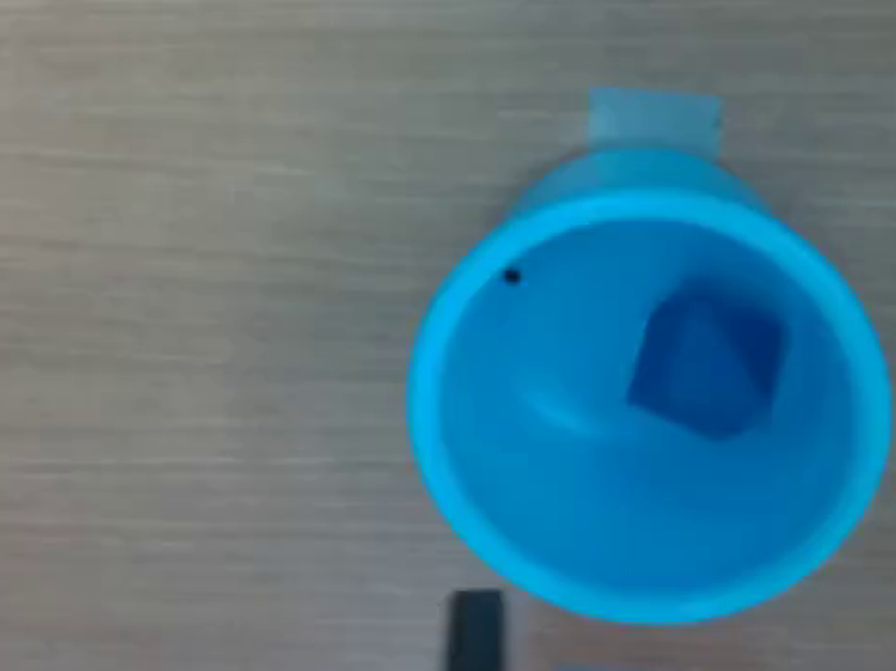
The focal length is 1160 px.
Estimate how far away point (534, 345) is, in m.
0.312
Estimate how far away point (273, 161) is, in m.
0.310
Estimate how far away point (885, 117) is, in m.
0.291
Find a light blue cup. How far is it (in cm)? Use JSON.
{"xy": [652, 397], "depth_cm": 30.2}
